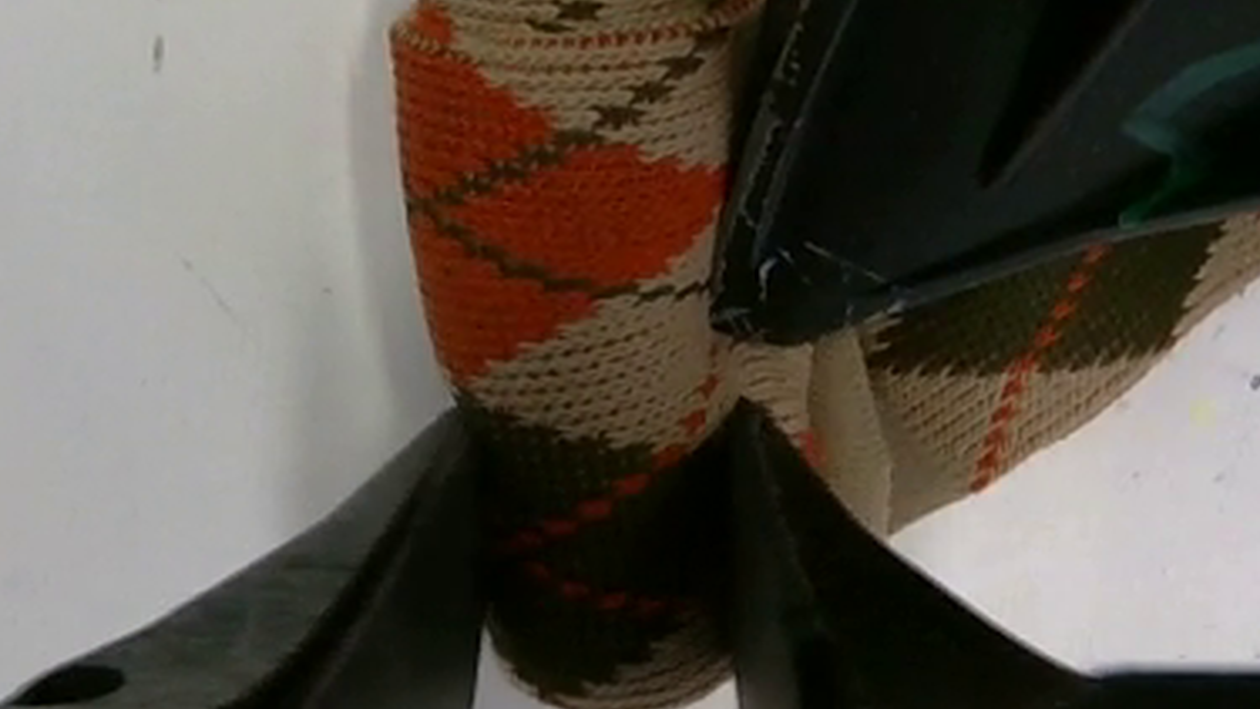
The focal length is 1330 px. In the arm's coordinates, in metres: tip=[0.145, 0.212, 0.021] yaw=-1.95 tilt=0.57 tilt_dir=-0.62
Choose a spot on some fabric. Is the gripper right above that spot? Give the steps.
Fabric: at (569, 42)
Going straight down, the gripper lands at: (605, 436)
Error right in the image: about -0.005 m
Error up in the image: about 0.048 m
Image right, in the arm's axes = (cos(yaw), sin(yaw)) = (cos(-1.95), sin(-1.95)) = (-0.370, -0.929)
Image up, in the arm's axes = (-sin(yaw), cos(yaw)) = (0.929, -0.370)
Move = error right * image right + error up * image up = -0.005 * (-0.370, -0.929) + 0.048 * (0.929, -0.370) = (0.046, -0.013) m
Goal = tip + move = (0.145, 0.212) + (0.046, -0.013) = (0.191, 0.199) m
Length of the move = sqrt(0.046^2 + (-0.013)^2) = 0.048 m
Lined up (within 0.02 m)? 0.048 >= 0.02, so no
